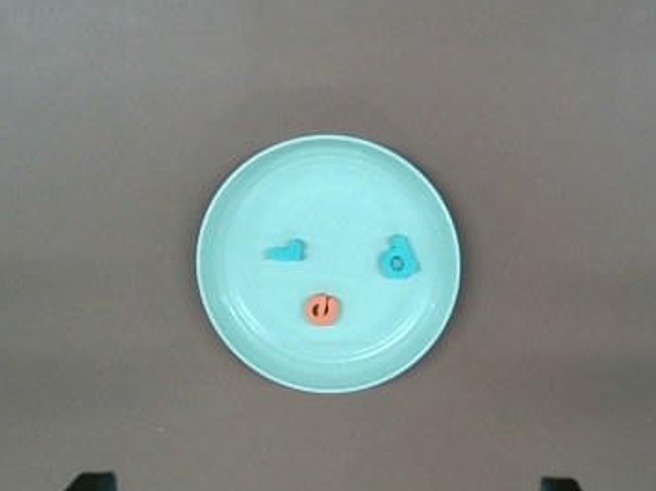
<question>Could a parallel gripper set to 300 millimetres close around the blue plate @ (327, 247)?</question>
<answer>Yes.</answer>
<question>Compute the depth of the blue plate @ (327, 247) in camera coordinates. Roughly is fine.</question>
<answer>0.56 metres.</answer>
